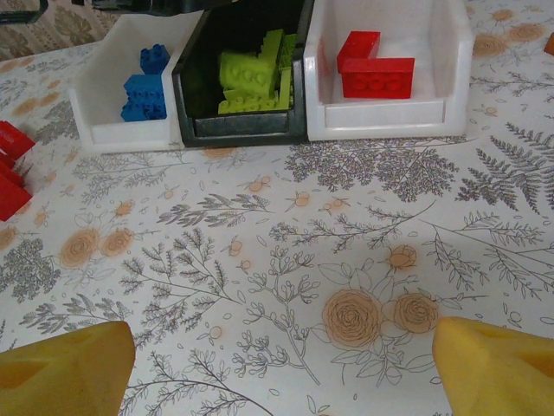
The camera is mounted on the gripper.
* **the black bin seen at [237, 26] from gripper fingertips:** 15.1 inches
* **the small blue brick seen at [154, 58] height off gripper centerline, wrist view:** Up: 2.5 inches
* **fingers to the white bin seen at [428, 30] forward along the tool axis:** 13.0 inches
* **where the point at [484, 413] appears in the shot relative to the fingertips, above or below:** Below
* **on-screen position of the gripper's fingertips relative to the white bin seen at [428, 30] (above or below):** Below
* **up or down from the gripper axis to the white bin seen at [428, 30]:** Up
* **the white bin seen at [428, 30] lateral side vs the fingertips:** Right
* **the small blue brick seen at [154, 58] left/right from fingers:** Left: 5.8 inches
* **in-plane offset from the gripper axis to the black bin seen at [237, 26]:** Left: 1.8 inches; up: 3.8 inches
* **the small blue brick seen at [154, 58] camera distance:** 15.8 inches
